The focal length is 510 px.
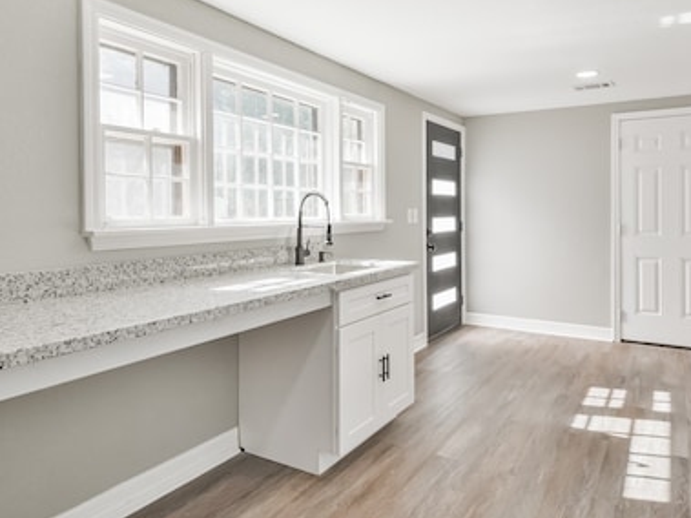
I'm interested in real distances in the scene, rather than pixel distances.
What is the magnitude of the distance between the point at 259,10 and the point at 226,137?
68 cm

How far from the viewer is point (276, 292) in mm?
2078

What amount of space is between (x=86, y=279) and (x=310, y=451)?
4.17 ft

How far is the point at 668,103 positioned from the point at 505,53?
214 centimetres

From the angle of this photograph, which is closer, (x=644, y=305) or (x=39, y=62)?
(x=39, y=62)

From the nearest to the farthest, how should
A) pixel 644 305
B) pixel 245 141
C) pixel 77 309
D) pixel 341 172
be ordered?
1. pixel 77 309
2. pixel 245 141
3. pixel 341 172
4. pixel 644 305

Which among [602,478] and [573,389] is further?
[573,389]

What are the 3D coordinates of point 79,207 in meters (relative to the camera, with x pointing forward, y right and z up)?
(2.02, -1.02, 0.21)

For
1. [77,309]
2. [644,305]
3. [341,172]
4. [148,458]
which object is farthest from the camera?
[644,305]

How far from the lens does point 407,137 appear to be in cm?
430

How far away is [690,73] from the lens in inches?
139

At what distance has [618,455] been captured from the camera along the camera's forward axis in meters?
2.59

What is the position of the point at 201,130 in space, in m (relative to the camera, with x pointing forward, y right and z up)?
(2.44, -0.68, 0.62)

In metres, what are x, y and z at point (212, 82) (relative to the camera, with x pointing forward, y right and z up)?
(2.51, -0.66, 0.89)

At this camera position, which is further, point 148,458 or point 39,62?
point 148,458

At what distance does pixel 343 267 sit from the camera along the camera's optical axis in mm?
3165

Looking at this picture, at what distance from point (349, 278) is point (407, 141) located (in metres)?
2.20

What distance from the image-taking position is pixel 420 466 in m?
2.57

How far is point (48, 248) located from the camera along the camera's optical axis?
195 cm

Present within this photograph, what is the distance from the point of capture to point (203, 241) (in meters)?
2.50

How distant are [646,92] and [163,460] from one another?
174 inches

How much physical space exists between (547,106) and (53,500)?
4.71 m

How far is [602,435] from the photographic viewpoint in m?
2.82
